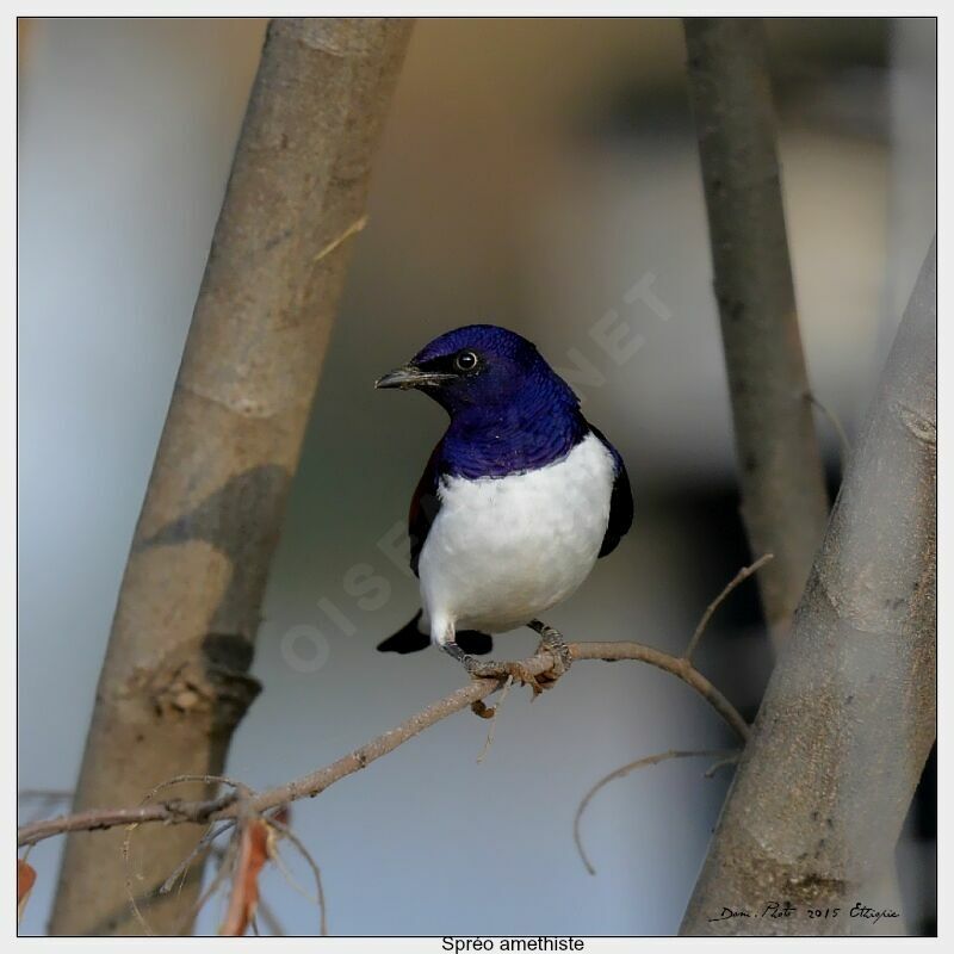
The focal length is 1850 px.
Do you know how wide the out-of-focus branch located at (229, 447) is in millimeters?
40
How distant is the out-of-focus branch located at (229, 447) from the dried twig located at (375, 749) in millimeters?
145
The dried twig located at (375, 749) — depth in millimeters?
438
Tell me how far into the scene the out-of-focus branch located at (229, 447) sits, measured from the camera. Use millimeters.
553
